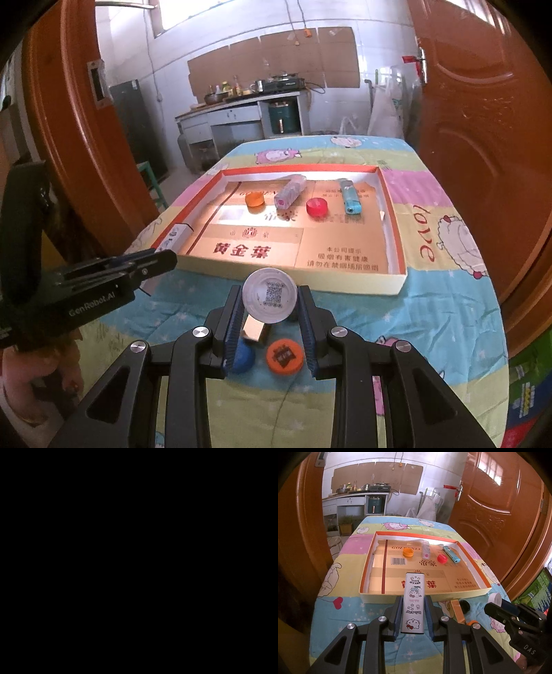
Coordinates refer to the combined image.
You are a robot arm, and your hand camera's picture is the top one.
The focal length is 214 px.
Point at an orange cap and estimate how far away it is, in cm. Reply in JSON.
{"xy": [284, 356], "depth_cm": 14.6}
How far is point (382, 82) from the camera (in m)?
1.378
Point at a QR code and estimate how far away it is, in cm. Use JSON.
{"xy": [270, 300], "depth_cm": 10.6}
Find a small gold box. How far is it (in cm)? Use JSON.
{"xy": [257, 331], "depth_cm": 16.3}
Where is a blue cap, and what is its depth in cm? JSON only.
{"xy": [241, 357], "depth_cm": 15.0}
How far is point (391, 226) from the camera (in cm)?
22.0
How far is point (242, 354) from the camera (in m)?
0.152
